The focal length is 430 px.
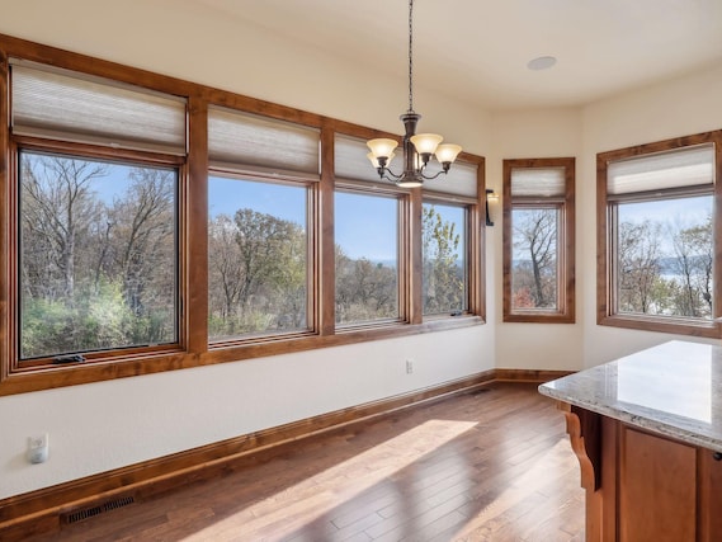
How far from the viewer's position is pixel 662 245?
4350mm

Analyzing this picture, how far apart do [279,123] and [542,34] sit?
2.12 metres

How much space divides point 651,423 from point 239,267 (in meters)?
2.65

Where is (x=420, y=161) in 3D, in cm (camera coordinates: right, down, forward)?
(38, -69, 273)

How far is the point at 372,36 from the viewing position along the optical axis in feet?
10.7

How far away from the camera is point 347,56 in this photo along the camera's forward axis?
11.7ft

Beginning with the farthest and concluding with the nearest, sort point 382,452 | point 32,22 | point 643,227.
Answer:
point 643,227, point 382,452, point 32,22

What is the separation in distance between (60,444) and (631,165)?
5335mm

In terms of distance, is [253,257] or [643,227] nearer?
[253,257]

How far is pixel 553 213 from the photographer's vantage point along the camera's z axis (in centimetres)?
495

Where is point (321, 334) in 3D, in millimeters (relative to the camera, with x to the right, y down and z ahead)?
(-320, 513, 3463)

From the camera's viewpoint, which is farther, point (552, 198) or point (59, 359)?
point (552, 198)

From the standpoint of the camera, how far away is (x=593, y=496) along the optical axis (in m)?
1.62

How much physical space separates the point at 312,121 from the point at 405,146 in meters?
1.01

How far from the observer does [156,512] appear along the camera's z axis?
7.92ft

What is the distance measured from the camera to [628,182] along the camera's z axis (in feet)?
14.7

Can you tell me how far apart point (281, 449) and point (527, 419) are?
212 cm

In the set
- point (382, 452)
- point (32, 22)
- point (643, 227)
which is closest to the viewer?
point (32, 22)

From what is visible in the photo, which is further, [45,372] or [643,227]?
[643,227]

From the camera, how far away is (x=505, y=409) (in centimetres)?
401

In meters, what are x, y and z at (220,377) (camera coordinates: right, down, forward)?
(-0.97, 0.74, 2.95)

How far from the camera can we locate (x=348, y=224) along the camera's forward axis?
3.79 meters

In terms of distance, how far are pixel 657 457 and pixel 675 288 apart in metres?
3.53
